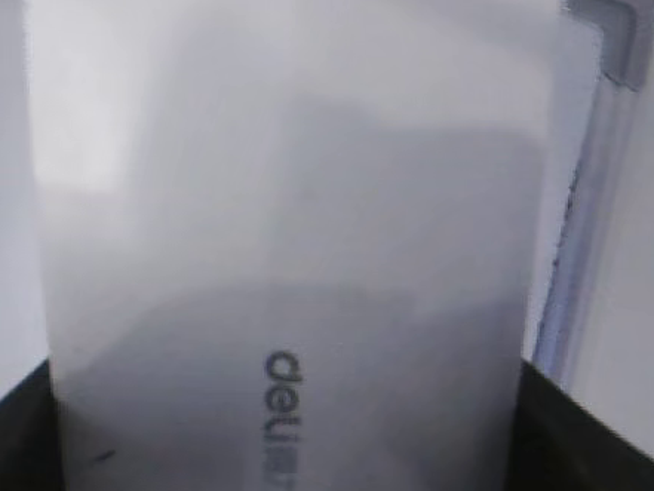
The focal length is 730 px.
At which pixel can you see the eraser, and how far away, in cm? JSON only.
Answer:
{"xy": [291, 245], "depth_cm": 8.7}

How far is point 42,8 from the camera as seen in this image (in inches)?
3.13

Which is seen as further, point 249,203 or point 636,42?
point 636,42

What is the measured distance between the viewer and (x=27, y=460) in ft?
0.280

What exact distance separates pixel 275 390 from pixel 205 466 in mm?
15

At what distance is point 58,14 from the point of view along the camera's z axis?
0.080 metres

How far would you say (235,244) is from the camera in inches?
3.42

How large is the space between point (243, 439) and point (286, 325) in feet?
0.056

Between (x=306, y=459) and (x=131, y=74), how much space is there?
0.053 metres

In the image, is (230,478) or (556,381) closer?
(230,478)

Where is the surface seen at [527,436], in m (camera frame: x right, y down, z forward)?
(0.025, 0.024, 0.094)

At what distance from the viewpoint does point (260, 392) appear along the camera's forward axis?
0.092 m

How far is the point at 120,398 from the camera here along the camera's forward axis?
9.3 centimetres

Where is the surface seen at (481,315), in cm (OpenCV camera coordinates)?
(1.9, 0.9, 9.2)

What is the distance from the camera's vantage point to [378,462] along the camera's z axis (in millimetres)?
96

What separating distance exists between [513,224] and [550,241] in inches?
10.37

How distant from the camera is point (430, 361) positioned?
9.3 centimetres
